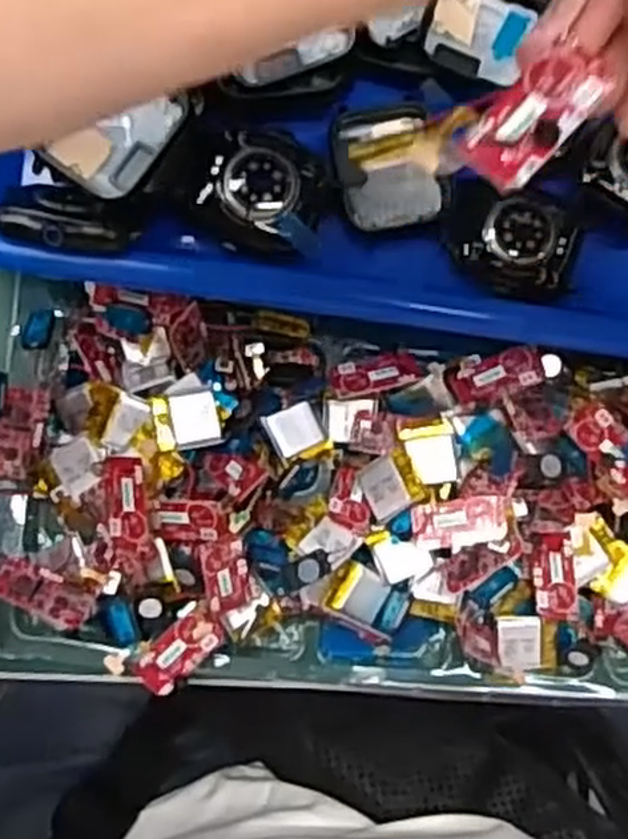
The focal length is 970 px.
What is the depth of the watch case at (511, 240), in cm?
32.3
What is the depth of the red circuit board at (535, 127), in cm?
17.1
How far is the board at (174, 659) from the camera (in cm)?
30.6
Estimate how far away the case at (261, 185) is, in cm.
31.3
